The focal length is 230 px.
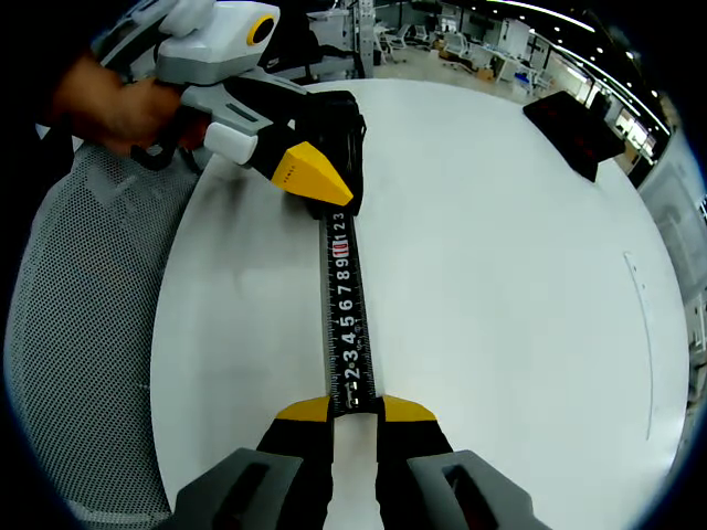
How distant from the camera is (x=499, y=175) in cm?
21.1

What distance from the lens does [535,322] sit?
142 mm

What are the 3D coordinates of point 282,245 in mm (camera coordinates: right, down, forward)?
(-59, -27, 177)

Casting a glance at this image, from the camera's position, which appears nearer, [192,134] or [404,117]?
[192,134]

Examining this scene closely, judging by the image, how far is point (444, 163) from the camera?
216 mm

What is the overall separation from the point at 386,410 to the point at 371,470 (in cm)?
6.3

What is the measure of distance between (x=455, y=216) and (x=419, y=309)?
3.64 inches

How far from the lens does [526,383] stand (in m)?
0.12

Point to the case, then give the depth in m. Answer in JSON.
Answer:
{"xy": [338, 126], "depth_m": 0.135}

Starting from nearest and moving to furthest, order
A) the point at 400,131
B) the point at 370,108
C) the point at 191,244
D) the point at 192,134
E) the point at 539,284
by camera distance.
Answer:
the point at 192,134 < the point at 539,284 < the point at 191,244 < the point at 400,131 < the point at 370,108

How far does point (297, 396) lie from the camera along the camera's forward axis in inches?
5.11

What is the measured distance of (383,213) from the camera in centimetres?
18.8

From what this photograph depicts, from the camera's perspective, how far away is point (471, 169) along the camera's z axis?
213 mm

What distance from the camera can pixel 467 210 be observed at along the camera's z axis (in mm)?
188

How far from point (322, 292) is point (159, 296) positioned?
163 mm

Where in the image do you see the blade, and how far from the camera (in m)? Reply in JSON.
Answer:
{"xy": [343, 298], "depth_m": 0.129}

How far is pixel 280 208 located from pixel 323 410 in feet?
0.56

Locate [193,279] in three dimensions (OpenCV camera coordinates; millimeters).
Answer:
(-142, 0, 168)

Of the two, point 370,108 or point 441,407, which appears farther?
point 370,108
